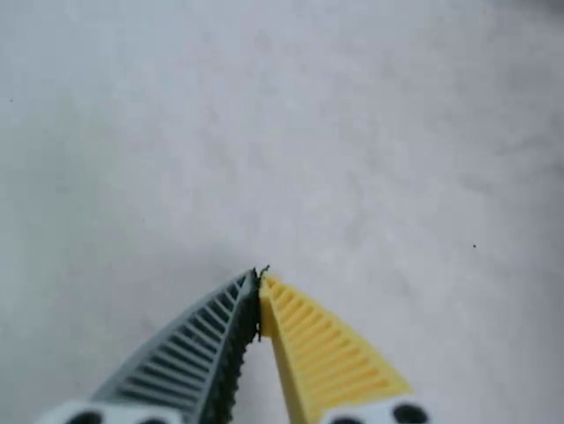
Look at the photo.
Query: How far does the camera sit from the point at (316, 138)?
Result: 174 millimetres.
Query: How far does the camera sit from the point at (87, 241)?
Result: 189 millimetres.
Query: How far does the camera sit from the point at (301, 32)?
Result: 190 millimetres.
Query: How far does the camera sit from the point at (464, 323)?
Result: 141 millimetres.
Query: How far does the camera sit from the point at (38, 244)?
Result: 196 millimetres.
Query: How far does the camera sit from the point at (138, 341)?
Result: 170 millimetres.
